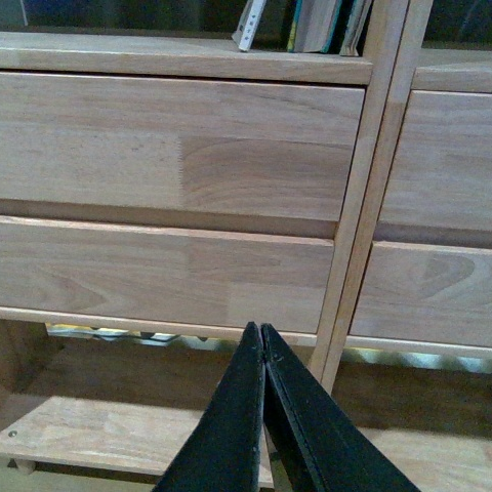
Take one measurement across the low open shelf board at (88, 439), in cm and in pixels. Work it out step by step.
Real span ≈ 12.9 cm
Opposite edges: (86, 466), (93, 400)
Span in pixels = √((93 − 86)² + (466 − 400)²) = 66 px
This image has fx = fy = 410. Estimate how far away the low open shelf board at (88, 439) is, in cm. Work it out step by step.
Depth = focal length × real span ÷ span in pixels = 410 × 12.9 ÷ 66 = 80.1 cm
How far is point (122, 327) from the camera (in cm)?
52.4
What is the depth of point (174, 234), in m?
0.440
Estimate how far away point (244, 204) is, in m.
0.415
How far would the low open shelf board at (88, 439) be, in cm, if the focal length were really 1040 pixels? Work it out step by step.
Depth = focal length × real span ÷ span in pixels = 1040 × 12.9 ÷ 66 = 203.3 cm
